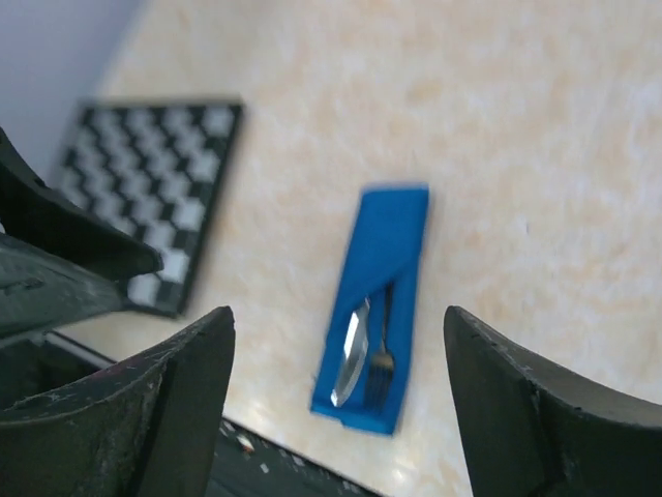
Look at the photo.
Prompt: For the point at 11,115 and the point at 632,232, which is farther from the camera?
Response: The point at 11,115

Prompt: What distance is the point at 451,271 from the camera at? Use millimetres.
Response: 481 millimetres

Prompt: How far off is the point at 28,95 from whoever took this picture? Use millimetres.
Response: 730 millimetres

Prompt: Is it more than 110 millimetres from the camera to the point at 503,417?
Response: No

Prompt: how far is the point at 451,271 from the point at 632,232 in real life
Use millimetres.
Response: 182 millimetres

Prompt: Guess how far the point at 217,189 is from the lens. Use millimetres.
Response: 610 millimetres

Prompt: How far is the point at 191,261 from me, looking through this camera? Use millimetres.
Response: 583 millimetres

